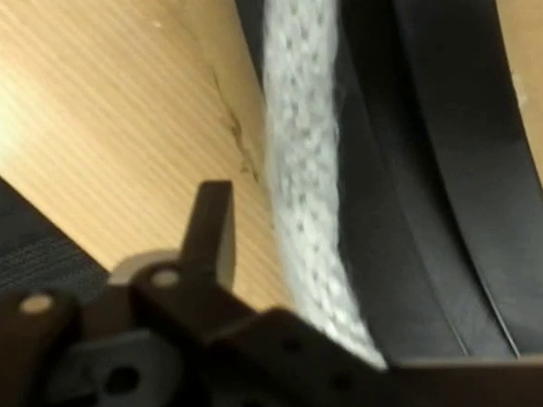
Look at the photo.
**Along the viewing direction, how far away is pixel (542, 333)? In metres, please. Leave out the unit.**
0.191

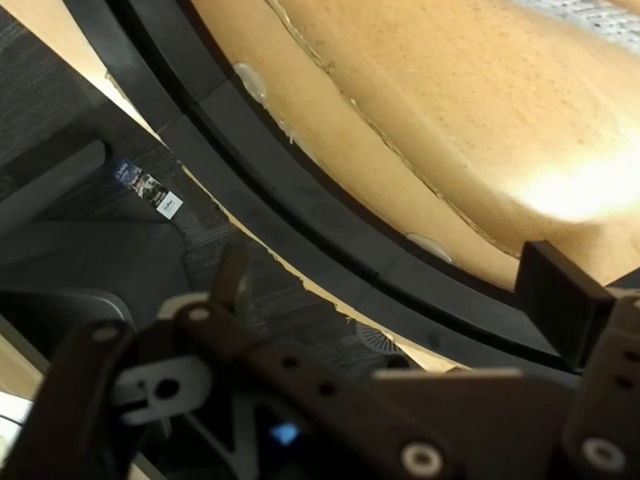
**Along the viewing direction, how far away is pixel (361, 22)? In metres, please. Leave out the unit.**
0.331

